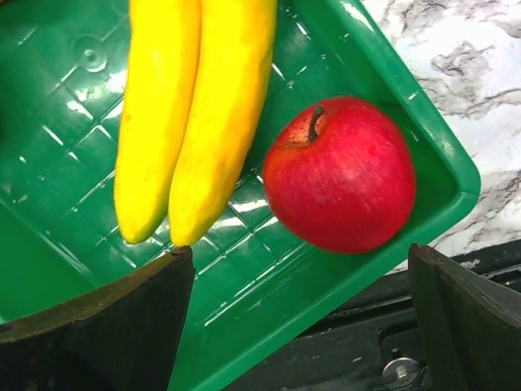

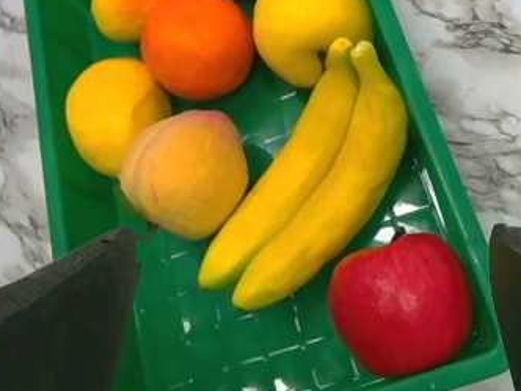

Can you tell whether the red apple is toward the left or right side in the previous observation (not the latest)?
right
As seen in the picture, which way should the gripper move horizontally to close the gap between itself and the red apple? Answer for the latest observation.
right
